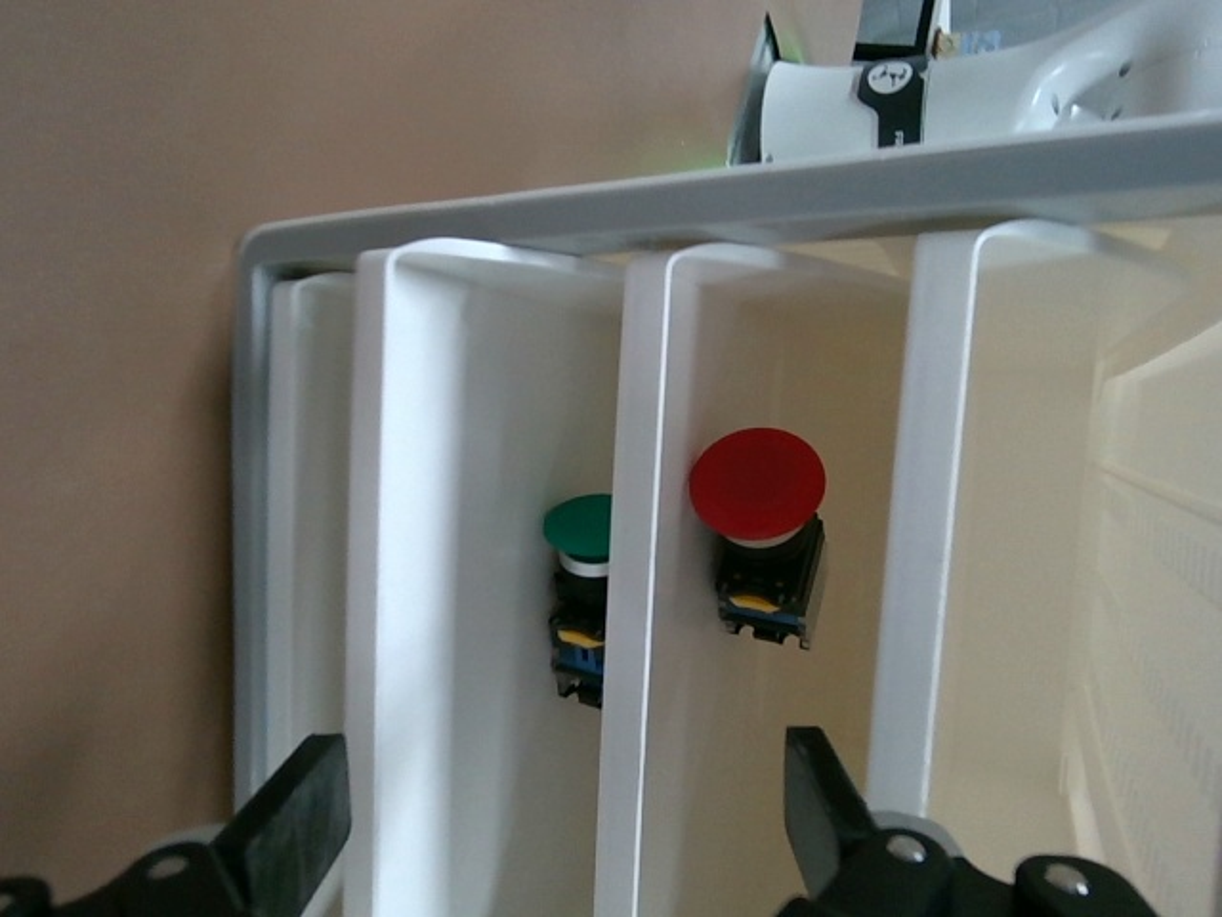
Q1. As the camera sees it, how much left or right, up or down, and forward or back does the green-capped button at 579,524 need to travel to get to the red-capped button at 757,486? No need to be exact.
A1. right 5 centimeters; up 2 centimeters; back 6 centimeters

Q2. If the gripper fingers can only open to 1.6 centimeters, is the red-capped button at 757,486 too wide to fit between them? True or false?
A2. true

